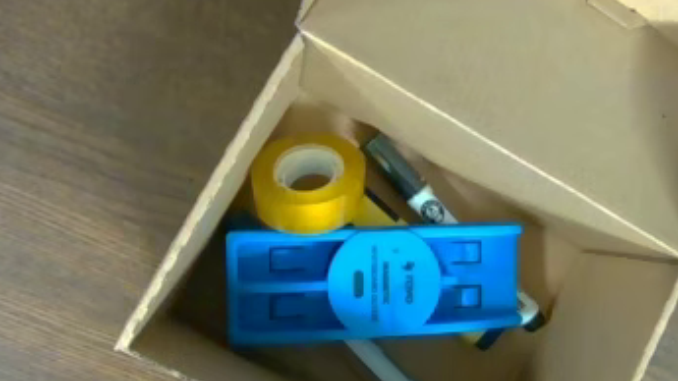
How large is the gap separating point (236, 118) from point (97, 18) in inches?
3.23

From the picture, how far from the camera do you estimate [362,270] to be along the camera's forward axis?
0.985 feet

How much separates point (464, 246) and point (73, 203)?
193 millimetres

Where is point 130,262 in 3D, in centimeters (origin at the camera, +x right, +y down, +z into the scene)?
(-10.1, 3.6, 33.6)

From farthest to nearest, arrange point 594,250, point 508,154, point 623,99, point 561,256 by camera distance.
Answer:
point 561,256 > point 594,250 > point 623,99 > point 508,154

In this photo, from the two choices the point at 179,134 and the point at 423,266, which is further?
the point at 179,134

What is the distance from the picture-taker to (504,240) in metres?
0.31

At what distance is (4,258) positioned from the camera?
33.2 cm

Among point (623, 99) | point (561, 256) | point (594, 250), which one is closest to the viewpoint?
point (623, 99)

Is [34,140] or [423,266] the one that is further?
[34,140]

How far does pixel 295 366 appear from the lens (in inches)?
13.31

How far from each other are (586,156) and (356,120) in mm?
125

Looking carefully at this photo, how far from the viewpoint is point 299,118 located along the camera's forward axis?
0.34 m

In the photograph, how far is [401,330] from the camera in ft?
0.99

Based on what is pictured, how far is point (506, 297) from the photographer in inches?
12.26

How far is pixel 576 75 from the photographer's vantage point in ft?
0.94

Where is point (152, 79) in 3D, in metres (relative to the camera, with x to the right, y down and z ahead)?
(-0.092, -0.056, 0.340)

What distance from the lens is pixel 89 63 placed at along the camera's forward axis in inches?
13.31

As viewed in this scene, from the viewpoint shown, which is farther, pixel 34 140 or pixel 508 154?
pixel 34 140

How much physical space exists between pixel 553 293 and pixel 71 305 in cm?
25.1

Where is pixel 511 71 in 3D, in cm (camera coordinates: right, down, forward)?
(7.6, -5.2, 27.3)

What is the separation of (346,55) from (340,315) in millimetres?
121

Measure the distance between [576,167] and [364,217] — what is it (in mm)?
113
